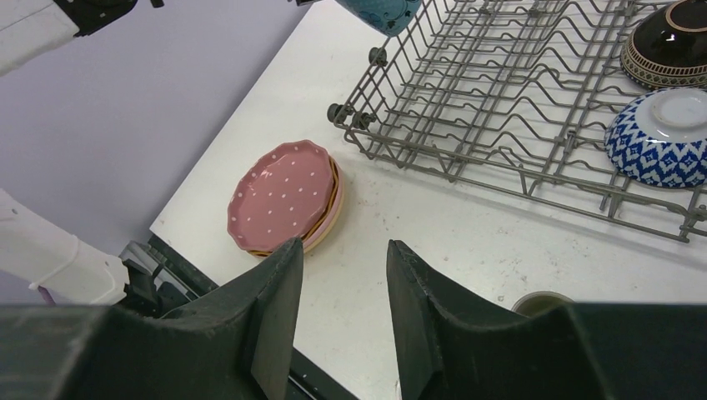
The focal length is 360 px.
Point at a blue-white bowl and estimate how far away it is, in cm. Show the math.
Location: (656, 131)
Endpoints: (655, 91), (655, 185)
Apparent span = 185 - 91 = 94 px
Real span ~ 9.9 cm
Depth = focal length * real span / apparent span = 360 * 9.9 / 94 = 37.9 cm
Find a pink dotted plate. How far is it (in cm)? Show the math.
Location: (283, 189)
Endpoints: (238, 245), (324, 150)
Apparent span = sqrt((324 - 238)**2 + (245 - 150)**2) = 128 px
Real span ~ 19.4 cm
Depth = focal length * real span / apparent span = 360 * 19.4 / 128 = 54.6 cm
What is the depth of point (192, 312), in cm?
7.2
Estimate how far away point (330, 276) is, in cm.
51.6
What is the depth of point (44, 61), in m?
0.595
